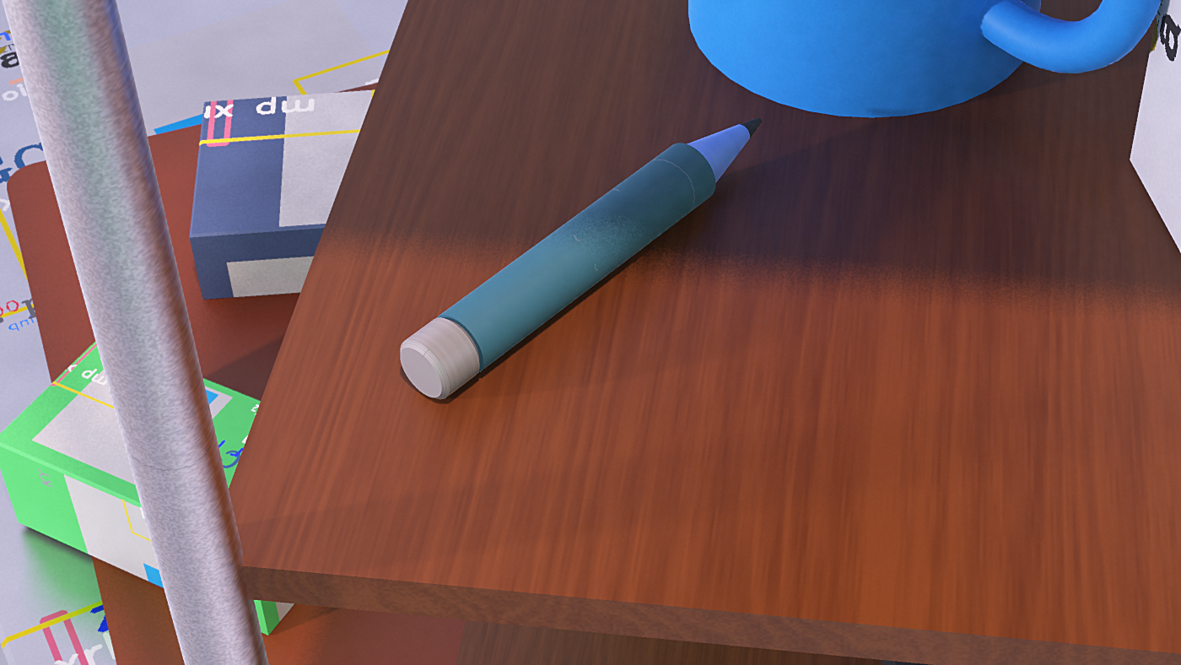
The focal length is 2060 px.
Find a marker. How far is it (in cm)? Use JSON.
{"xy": [567, 262], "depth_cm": 37.2}
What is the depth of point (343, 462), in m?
0.354
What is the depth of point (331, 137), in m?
0.712
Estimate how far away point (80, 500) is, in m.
0.596
